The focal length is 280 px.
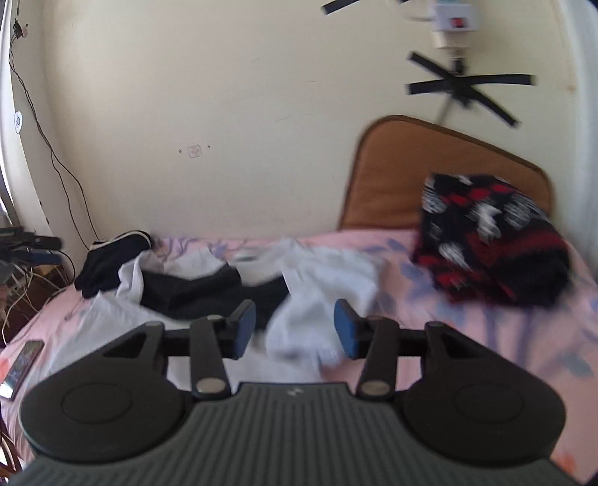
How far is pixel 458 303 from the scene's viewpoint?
221 millimetres

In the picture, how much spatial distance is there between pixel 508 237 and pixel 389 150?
0.603 feet

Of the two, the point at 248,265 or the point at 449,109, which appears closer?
the point at 449,109

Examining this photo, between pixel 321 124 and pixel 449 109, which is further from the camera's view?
pixel 321 124

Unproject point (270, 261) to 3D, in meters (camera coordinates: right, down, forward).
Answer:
(-0.038, 0.027, 0.407)

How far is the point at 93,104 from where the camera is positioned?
44.8 centimetres

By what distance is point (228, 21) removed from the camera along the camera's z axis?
0.991 ft

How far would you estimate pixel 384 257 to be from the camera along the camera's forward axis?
32.9cm

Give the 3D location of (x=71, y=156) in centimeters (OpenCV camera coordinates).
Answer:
(-62.9, -24.2, 55.5)

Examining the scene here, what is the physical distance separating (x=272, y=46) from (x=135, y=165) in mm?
361

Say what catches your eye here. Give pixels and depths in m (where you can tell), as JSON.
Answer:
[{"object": "white garment", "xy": [321, 284]}, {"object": "pink bed sheet", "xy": [467, 329]}, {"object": "black garment", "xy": [194, 292], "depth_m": 0.316}, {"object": "brown cushion", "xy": [404, 176], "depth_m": 0.319}, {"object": "phone", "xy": [21, 365]}]

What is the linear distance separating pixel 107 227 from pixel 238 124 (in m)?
0.50

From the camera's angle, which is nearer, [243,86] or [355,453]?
[355,453]

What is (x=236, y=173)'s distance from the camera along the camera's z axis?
41.9 centimetres

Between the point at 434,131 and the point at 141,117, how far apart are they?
490 mm

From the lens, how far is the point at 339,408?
0.166 ft

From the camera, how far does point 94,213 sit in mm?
613

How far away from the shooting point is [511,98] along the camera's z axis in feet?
0.77
